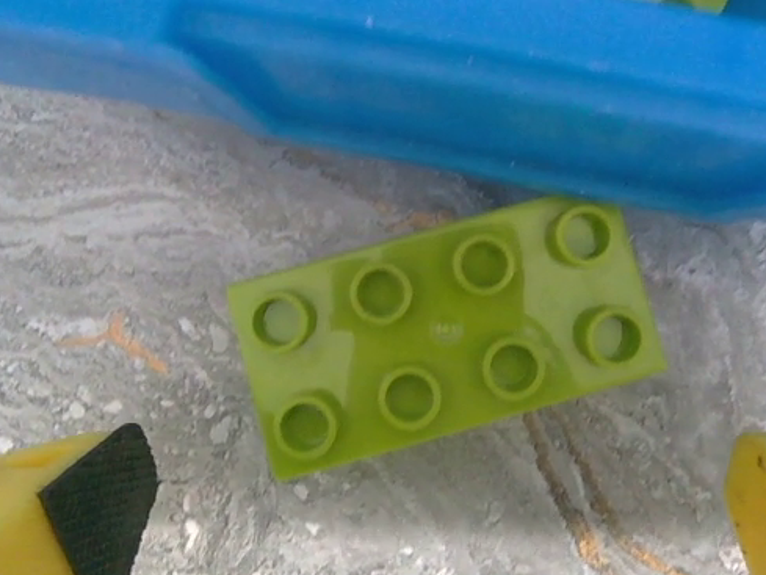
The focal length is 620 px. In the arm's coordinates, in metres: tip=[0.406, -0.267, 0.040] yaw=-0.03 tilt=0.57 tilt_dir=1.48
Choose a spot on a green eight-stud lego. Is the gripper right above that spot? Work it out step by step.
Green eight-stud lego: pixel (440, 331)
Going straight down, the gripper lands at: (428, 440)
Error right in the picture ≈ 0.001 m
Error up in the picture ≈ 0.021 m
Picture right, in the arm's axes = (cos(yaw), sin(yaw)) = (cos(-0.03), sin(-0.03)) = (1.000, -0.030)
Picture up, in the arm's axes = (-sin(yaw), cos(yaw)) = (0.030, 1.000)
Move = error right × picture right + error up × picture up = 0.001 × (1.000, -0.030) + 0.021 × (0.030, 1.000) = (0.002, 0.021) m
Target = tip + move = (0.406, -0.267) + (0.002, 0.021) = (0.408, -0.246) m
Length of the move = √(0.002² + 0.021²) = 0.021 m
Lined up (within 0.02 m)? 0.021 ≥ 0.02, so no
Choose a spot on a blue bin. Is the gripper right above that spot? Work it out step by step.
Blue bin: pixel (511, 112)
Going straight down, the gripper lands at: (428, 440)
Error right in the picture ≈ 0.008 m
Error up in the picture ≈ 0.045 m
Picture right, in the arm's axes = (cos(yaw), sin(yaw)) = (cos(-0.03), sin(-0.03)) = (1.000, -0.030)
Picture up, in the arm's axes = (-sin(yaw), cos(yaw)) = (0.030, 1.000)
Move = error right × picture right + error up × picture up = 0.008 × (1.000, -0.030) + 0.045 × (0.030, 1.000) = (0.009, 0.045) m
Target = tip + move = (0.406, -0.267) + (0.009, 0.045) = (0.415, -0.222) m
Length of the move = √(0.009² + 0.045²) = 0.046 m
Lined up (within 0.02 m)? 0.046 ≥ 0.02, so no
